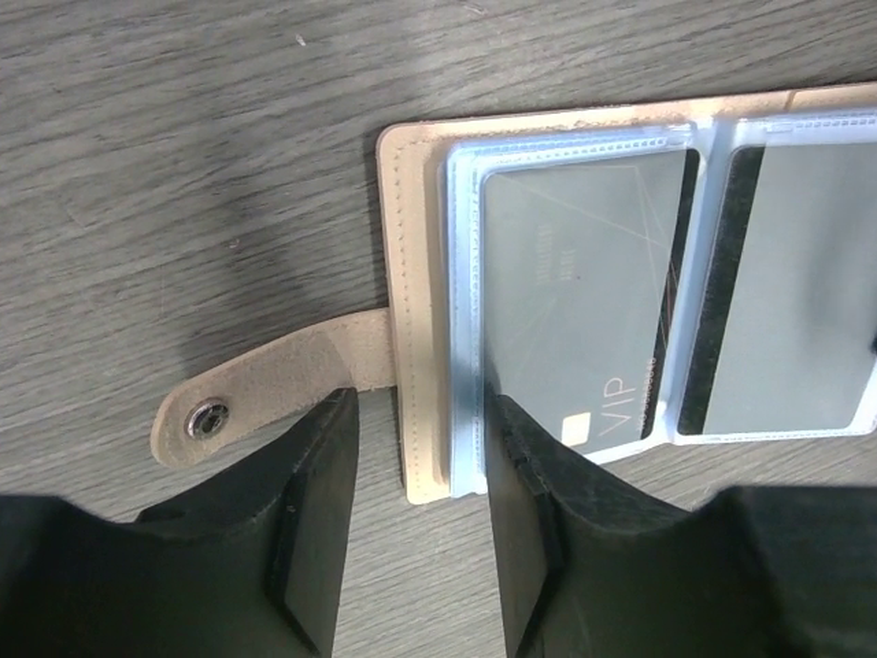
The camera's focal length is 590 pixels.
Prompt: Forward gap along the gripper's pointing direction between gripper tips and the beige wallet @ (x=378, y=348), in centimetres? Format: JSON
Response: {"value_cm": 0.8}

